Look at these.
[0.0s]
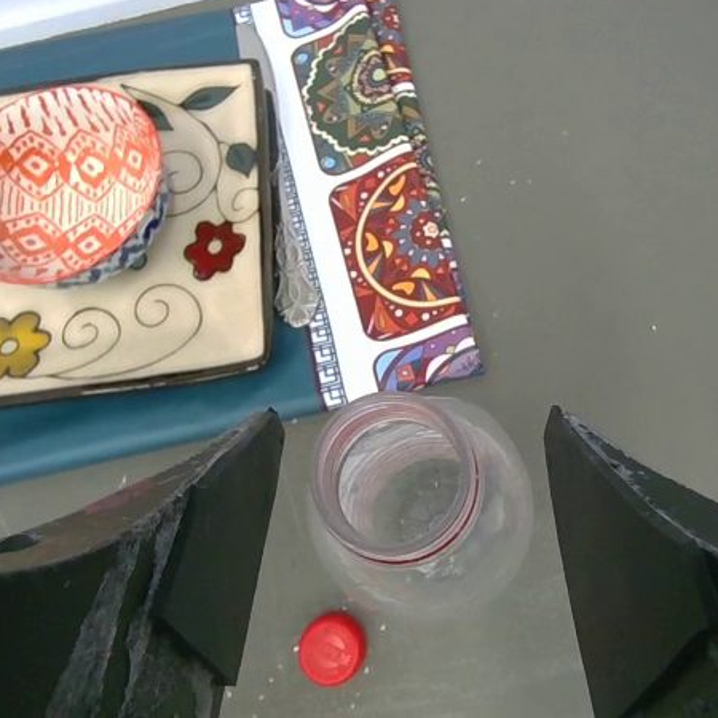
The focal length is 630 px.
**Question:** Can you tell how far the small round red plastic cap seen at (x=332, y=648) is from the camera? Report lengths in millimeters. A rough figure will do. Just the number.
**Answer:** 295

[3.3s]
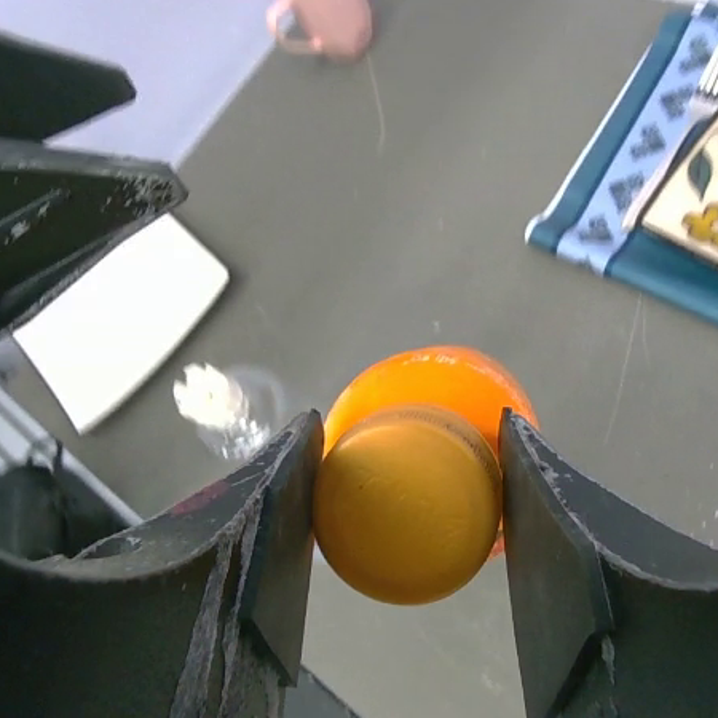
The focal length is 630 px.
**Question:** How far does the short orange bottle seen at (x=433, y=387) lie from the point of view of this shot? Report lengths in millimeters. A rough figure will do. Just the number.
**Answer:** 157

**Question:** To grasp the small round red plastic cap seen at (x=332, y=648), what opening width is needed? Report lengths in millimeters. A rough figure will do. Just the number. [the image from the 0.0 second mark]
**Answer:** 33

